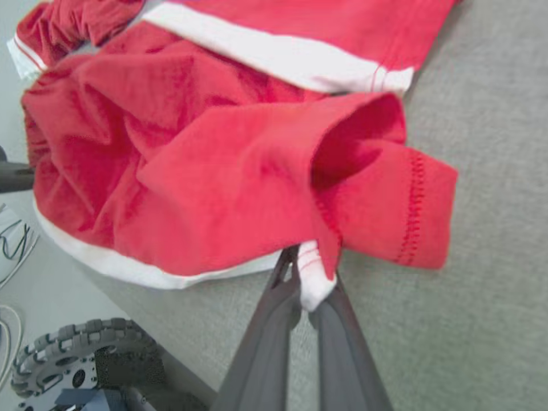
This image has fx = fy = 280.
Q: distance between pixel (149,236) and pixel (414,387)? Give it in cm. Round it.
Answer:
14 centimetres
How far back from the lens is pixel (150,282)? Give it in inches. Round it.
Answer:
6 inches
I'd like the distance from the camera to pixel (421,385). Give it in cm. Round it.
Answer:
9 centimetres
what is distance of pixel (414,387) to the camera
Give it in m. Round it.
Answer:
0.09 metres
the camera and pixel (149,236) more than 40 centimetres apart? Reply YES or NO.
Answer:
NO
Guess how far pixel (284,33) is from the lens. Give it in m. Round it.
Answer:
0.15 metres
